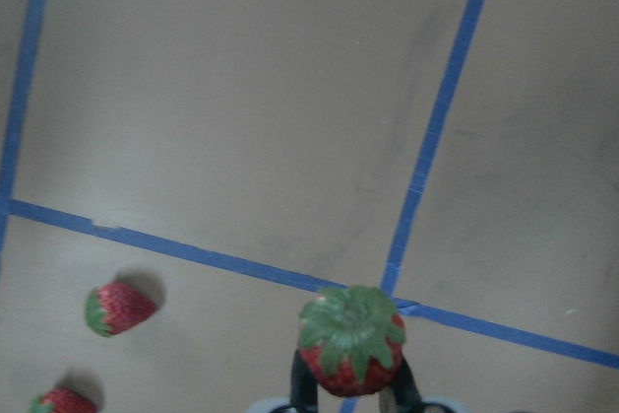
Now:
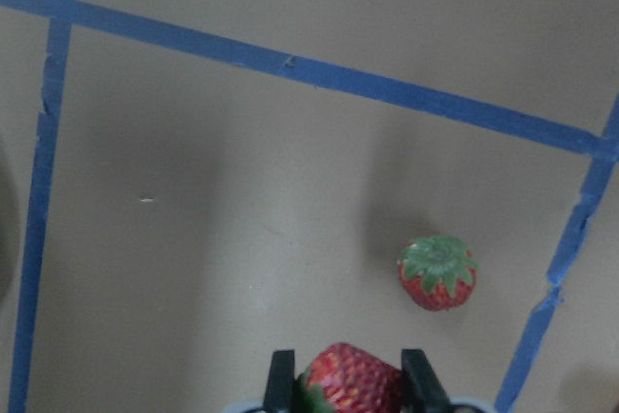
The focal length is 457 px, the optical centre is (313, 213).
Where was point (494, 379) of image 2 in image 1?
out of view
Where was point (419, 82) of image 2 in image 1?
out of view
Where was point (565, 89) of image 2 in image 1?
out of view
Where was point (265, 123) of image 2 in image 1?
out of view
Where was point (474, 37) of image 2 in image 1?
out of view
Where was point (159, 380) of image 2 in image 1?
out of view
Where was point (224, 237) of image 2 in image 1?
out of view
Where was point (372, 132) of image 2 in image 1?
out of view
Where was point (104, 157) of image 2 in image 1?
out of view
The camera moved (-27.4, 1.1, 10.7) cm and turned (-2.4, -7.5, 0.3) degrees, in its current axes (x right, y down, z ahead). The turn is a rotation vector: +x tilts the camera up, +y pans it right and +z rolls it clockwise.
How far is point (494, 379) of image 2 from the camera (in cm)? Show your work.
Same point in image 1: out of view, so can't triangulate
Depth ≈ 21.6 cm
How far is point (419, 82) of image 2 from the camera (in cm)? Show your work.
Same point in image 1: out of view, so can't triangulate
Depth ≈ 18.9 cm
